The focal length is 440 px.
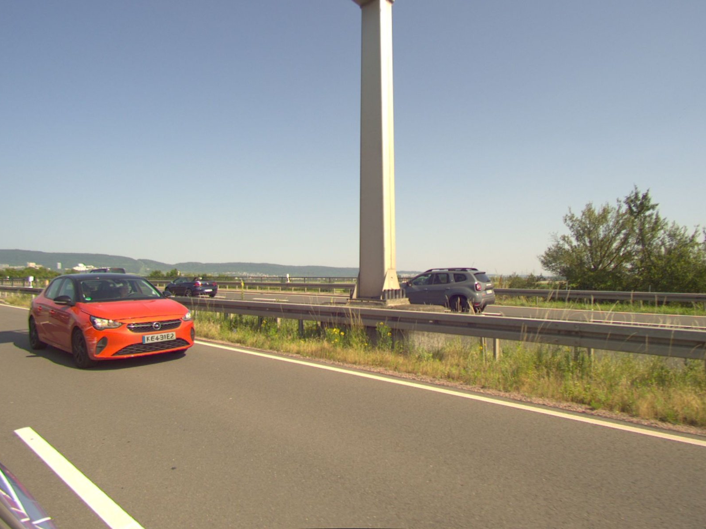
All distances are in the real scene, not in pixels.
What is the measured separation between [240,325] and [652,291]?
63.7 ft

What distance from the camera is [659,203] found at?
64.3 ft

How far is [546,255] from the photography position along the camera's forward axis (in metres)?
25.0

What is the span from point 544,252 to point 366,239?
66.2 ft

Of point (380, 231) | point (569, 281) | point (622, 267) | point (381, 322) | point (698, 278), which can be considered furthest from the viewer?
point (569, 281)

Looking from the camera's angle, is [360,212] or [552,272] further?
[552,272]

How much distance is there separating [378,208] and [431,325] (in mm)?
2351

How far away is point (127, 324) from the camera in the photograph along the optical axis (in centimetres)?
848

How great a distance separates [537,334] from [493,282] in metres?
9.50

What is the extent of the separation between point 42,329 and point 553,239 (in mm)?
22117

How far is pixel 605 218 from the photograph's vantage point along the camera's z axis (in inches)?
877

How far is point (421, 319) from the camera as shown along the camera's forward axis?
692 centimetres

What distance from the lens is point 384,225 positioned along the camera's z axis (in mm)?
7933

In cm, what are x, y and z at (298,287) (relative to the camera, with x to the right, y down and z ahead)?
(-365, 148, 2979)

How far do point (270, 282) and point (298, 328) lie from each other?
2334 cm

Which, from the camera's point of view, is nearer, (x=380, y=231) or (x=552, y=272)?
(x=380, y=231)

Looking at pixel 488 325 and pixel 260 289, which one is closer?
pixel 488 325

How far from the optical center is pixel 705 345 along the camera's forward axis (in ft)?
15.2

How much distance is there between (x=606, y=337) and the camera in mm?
5244

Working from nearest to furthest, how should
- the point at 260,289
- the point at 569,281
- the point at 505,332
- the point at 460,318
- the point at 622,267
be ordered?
the point at 505,332 → the point at 460,318 → the point at 622,267 → the point at 569,281 → the point at 260,289

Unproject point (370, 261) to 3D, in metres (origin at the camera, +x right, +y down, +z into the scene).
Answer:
(0.33, -0.05, 8.08)

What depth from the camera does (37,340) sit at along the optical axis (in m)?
8.20

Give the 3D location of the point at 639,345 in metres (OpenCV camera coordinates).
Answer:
(3.24, 0.89, 4.96)
